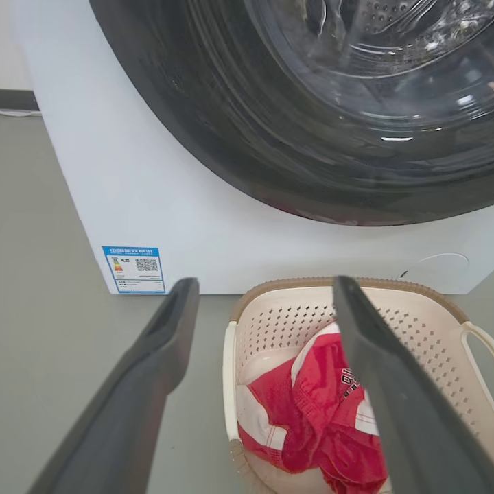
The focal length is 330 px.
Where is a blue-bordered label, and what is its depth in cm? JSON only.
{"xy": [133, 261], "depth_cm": 44.3}
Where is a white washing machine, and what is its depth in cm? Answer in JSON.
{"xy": [307, 138], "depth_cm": 30.6}
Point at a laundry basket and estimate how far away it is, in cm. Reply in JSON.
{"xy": [283, 311], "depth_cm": 43.7}
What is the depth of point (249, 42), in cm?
25.3
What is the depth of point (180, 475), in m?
0.390
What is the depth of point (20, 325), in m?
0.477
